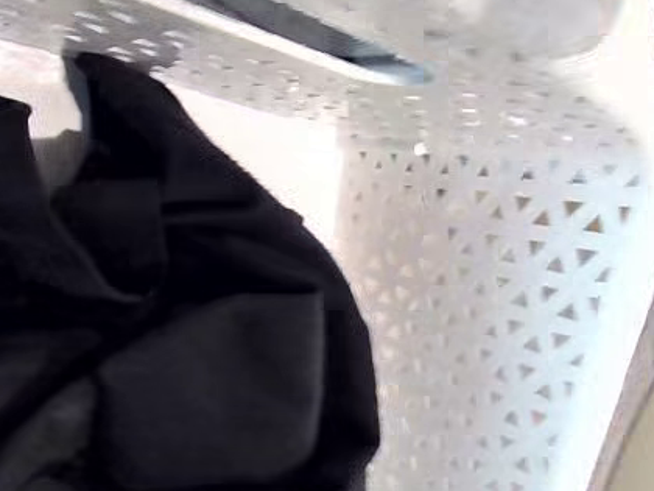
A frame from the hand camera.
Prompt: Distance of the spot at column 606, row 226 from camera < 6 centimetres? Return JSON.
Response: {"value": false}

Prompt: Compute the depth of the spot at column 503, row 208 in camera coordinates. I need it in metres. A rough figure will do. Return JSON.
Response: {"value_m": 0.17}

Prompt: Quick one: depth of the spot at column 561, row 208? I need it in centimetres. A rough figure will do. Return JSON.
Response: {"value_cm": 16}

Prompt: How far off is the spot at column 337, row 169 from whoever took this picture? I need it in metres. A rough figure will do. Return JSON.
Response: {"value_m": 0.22}

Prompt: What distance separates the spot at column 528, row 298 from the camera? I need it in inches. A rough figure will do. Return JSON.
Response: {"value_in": 6}

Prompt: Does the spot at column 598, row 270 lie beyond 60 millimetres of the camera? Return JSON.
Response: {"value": true}

